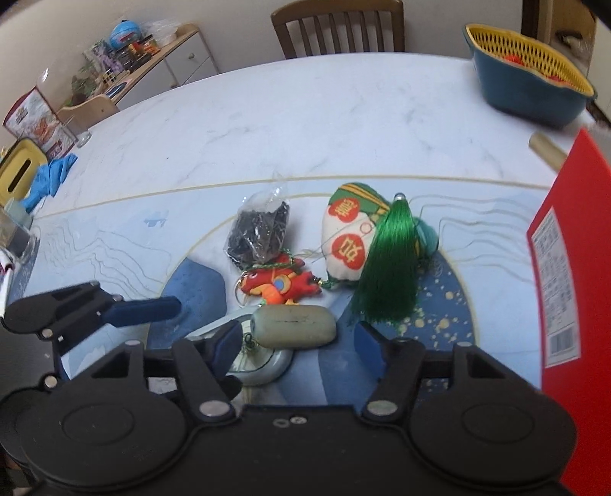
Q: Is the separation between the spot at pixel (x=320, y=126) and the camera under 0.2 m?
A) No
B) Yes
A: A
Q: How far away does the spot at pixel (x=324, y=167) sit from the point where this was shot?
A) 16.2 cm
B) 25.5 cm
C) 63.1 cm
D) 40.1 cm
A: B
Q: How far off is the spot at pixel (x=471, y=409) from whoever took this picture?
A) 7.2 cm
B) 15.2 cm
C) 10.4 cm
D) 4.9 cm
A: D
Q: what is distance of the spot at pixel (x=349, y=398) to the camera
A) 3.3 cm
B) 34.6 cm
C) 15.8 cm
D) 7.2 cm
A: C
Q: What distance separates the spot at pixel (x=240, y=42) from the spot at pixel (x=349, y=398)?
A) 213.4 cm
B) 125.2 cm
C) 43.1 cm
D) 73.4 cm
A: B
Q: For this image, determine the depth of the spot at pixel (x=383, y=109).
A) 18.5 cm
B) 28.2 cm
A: B
